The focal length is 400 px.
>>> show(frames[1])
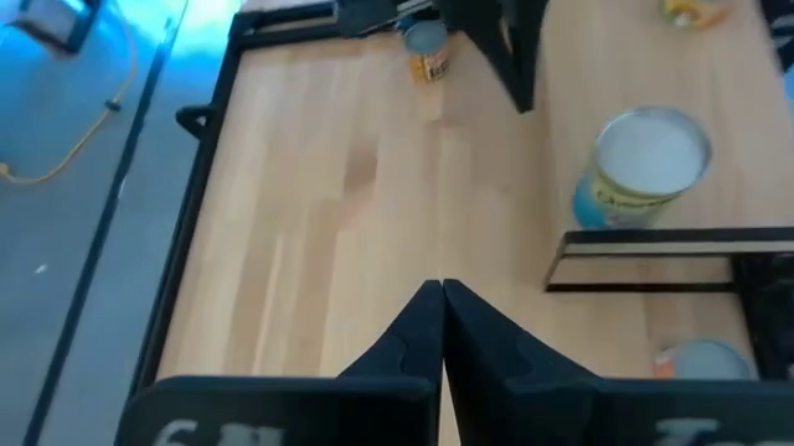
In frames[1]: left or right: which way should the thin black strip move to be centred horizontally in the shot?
right
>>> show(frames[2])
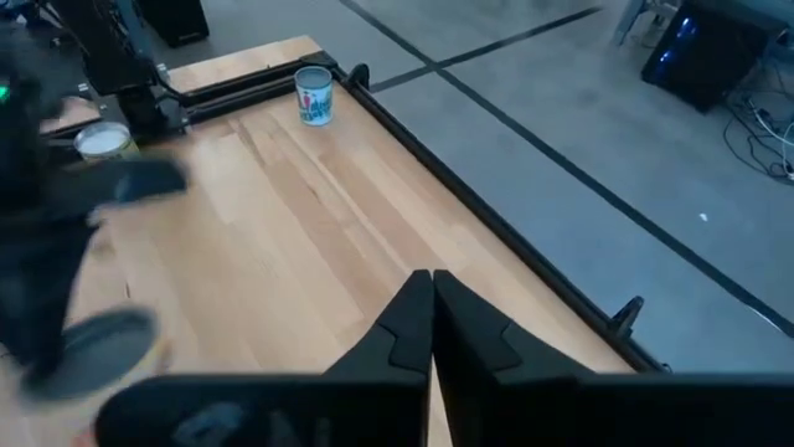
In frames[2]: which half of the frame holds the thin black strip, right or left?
right
